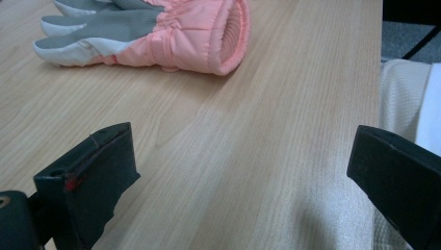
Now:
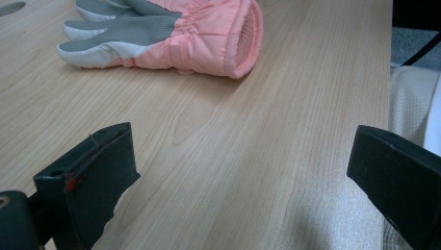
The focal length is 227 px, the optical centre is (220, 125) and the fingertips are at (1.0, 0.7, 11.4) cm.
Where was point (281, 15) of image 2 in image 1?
[270, 8]
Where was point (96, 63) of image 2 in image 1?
[75, 60]
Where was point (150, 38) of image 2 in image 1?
[131, 34]
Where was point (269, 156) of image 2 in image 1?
[257, 157]
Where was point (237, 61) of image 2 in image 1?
[222, 57]
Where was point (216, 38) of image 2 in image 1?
[200, 32]
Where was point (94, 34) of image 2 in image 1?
[72, 30]
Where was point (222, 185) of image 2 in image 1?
[206, 189]
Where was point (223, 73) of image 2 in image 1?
[207, 70]
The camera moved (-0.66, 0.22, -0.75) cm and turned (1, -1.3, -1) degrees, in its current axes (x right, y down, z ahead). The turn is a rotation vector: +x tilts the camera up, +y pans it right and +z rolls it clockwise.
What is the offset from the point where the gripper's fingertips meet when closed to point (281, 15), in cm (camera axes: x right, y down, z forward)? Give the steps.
In image 1: (270, 8)
Lens distortion: small
Without the rotation = (270, 8) rotated by (-1, 1.3, 1) degrees = (277, 13)
Parallax in x = 277 − 281 = -4 px, too small to triangulate
Depth by eye ≈ 25.3 cm
Right of the camera = (x − centre x) × depth ÷ focal length = (281 − 220) × 25.3 ÷ 227 = 6.8 cm
Down from the camera = (y − centre y) × depth ÷ focal length = (15 − 125) × 25.3 ÷ 227 = -12.3 cm
Offset = (right, down, depth) − fingertips = (6.8, -12.3, 25.3) − (1.0, 0.7, 11.4) = (5.8, -13.0, 13.9) cm
Would the fingertips close on that exact spot? no
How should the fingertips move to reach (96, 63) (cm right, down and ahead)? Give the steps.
In image 1: (75, 60)
Lens distortion: small
Without the rotation = (75, 60) rotated by (-1, 1.3, 1) degrees = (84, 63)
Parallax in x = 84 − 96 = -12 px
Pixels from centre = 84 − 220 = -136 px
Depth = (focal length × move right − pixels from centre × move ahead) ÷ parallax = (227 × (-0.66) − (-136) × (-0.75)) ÷ (-12) = (-149.82 − 102) ÷ (-12) = -251.82 ÷ (-12) = 21.0 cm
Right of the camera = (x − centre x) × depth ÷ focal length = (96 − 220) × 21.0 ÷ 227 = -11.5 cm
Down from the camera = (y − centre y) × depth ÷ focal length = (63 − 125) × 21.0 ÷ 227 = -5.7 cm
Offset = (right, down, depth) − fingertips = (-11.5, -5.7, 21.0) − (1.0, 0.7, 11.4) = (-12.5, -6.4, 9.6) cm
Would the fingertips close on that exact spot? no
